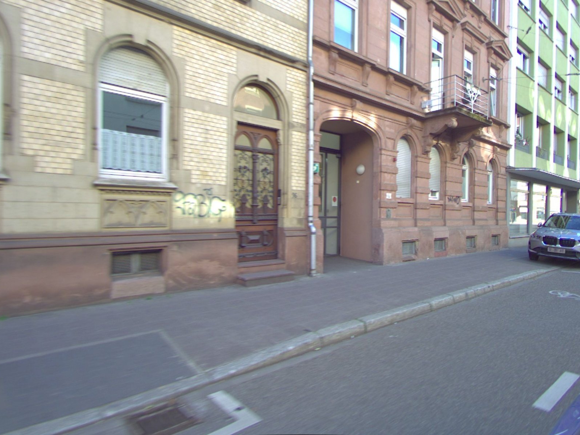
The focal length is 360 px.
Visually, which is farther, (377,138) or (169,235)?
(377,138)

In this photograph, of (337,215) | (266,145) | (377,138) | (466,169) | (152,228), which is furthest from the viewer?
(466,169)

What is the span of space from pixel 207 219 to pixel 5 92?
10.8ft

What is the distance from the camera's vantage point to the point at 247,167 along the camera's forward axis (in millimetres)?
7436

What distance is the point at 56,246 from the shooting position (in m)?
5.16

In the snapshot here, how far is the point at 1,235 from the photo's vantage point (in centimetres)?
484

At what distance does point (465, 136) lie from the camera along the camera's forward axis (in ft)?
39.1

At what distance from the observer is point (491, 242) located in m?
14.1

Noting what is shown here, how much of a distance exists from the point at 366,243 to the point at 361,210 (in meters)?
0.94

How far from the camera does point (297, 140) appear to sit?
26.2ft

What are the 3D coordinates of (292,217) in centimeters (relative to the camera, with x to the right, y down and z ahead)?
(7, 0, 794)

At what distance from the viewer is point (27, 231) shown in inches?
198

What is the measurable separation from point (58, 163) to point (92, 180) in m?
0.47

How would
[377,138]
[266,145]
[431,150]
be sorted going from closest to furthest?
[266,145]
[377,138]
[431,150]

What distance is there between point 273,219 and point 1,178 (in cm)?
461

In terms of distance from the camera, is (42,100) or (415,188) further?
(415,188)

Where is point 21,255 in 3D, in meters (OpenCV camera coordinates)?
(-3.55, 0.48, 4.91)

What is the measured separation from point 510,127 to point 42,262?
17.2 metres

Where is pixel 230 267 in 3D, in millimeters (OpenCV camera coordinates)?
(-1125, 914, 6873)

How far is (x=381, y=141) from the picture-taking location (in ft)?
32.5

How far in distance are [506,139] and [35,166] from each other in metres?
16.5

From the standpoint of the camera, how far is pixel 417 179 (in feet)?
36.3

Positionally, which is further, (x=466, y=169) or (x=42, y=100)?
(x=466, y=169)
